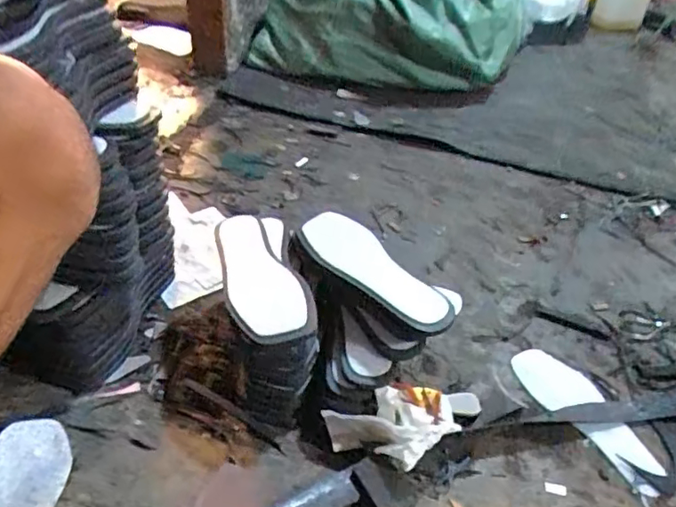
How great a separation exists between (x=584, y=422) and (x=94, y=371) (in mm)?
641

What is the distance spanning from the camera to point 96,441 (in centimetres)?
65.3

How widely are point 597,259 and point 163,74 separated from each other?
115.0 centimetres

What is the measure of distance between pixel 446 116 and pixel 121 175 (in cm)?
87.3

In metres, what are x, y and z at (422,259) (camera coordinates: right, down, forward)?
(0.152, 0.010, 1.014)

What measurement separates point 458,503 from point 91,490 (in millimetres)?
387

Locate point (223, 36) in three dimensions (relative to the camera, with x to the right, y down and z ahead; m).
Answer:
(-0.307, -0.588, 1.574)

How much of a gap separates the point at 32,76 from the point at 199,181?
76.8cm

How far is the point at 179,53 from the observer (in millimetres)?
1585

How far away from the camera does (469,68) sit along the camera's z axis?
1.404 metres

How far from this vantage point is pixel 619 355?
83.8 cm

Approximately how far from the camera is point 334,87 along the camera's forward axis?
1.407m

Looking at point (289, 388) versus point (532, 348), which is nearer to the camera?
point (289, 388)

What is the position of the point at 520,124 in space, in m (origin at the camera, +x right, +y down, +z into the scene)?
(0.419, -0.295, 1.289)

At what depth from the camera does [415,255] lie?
40.08 inches

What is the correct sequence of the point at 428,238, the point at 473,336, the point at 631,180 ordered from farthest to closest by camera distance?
the point at 631,180 → the point at 428,238 → the point at 473,336

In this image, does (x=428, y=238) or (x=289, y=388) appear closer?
(x=289, y=388)

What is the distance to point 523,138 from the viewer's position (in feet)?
4.081

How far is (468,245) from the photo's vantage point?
1.030 metres

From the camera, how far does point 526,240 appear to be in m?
1.022

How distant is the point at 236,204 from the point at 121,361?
0.393 metres

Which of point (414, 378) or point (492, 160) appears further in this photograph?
point (492, 160)

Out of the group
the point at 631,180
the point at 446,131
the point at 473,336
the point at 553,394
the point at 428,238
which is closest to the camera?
the point at 553,394
